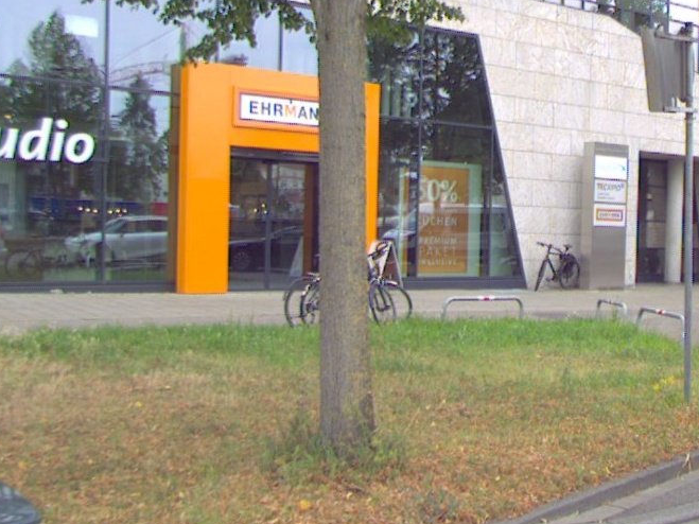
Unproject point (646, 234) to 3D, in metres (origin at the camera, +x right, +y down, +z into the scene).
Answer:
(8.39, -0.73, 28.95)

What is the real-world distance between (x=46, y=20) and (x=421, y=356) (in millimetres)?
35739

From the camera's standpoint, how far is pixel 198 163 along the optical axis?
19.4 m

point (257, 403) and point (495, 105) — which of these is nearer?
point (257, 403)

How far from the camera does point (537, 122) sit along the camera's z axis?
2401 cm

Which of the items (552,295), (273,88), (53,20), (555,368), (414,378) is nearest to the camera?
(414,378)

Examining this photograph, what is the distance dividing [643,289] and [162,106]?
11.8m

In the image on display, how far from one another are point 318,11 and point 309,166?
1574cm

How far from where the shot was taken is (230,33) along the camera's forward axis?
955cm

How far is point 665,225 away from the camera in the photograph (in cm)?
2871

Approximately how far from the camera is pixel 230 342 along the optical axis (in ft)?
38.0

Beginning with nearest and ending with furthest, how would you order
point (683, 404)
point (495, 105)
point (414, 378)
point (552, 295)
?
point (683, 404)
point (414, 378)
point (552, 295)
point (495, 105)

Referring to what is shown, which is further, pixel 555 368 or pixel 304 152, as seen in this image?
pixel 304 152

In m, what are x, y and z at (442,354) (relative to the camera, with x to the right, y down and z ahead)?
(1.00, 0.95, 11.11)

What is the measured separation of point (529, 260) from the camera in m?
24.1

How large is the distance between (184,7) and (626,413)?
5394mm

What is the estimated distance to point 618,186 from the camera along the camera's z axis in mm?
24519

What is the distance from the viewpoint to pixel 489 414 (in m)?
7.67

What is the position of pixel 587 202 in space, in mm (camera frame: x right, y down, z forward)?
(5603, -1349, 24305)

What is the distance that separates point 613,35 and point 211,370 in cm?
1835

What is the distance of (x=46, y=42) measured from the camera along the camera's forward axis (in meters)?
43.0

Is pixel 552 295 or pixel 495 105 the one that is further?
pixel 495 105

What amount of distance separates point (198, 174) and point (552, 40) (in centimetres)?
939
